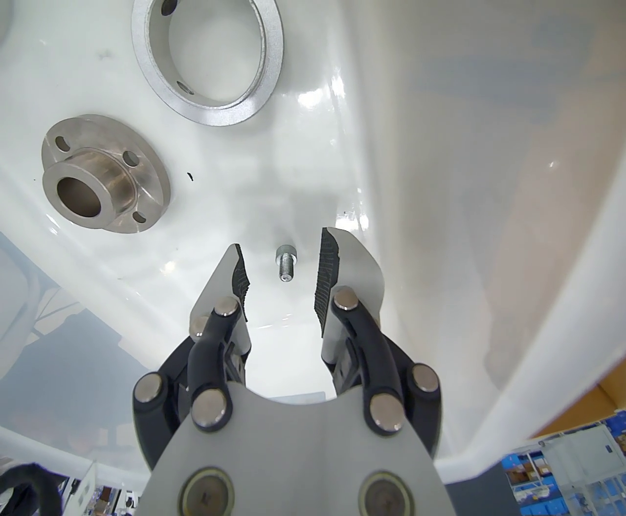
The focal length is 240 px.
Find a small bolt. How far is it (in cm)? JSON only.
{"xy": [284, 264], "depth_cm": 13.6}
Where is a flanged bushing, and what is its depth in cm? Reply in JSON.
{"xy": [104, 174], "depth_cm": 9.2}
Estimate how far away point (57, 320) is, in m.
0.186
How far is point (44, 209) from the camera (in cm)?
12.4
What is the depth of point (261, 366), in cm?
23.9
